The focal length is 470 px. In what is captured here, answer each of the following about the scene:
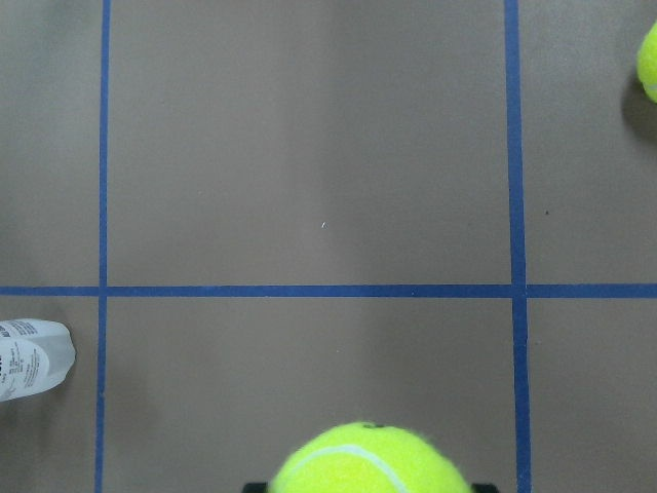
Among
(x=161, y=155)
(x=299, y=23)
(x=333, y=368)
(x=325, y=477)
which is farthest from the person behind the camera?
(x=161, y=155)

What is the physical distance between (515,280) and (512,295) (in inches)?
0.43

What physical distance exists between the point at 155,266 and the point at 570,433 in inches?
15.03

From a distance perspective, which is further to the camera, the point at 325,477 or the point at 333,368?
the point at 333,368

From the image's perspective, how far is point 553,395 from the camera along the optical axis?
13.46 inches

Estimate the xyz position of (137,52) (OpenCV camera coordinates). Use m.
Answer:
(-0.197, -0.197, 0.485)

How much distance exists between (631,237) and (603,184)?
42mm

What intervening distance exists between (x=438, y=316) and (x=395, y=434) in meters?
0.23

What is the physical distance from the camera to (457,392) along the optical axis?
0.36 meters

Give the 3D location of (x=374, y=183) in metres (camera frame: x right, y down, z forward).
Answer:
(0.038, -0.051, 0.394)

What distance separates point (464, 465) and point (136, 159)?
1.342 ft

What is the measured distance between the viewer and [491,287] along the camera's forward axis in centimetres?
35.9

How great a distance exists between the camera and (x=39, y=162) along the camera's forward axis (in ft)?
1.72

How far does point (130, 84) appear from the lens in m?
0.49

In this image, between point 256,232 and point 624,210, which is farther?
point 256,232

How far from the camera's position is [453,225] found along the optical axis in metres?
0.37

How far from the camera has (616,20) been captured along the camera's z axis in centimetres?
33.9

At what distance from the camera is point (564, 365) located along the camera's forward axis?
34.0 centimetres

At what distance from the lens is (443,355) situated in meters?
0.37

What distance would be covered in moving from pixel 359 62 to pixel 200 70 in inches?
6.30

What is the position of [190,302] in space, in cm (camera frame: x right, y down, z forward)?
(-13.1, 5.5, 44.8)

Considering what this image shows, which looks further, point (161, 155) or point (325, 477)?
point (161, 155)

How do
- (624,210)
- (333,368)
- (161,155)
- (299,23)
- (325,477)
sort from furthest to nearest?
(161,155) > (299,23) > (333,368) > (624,210) > (325,477)
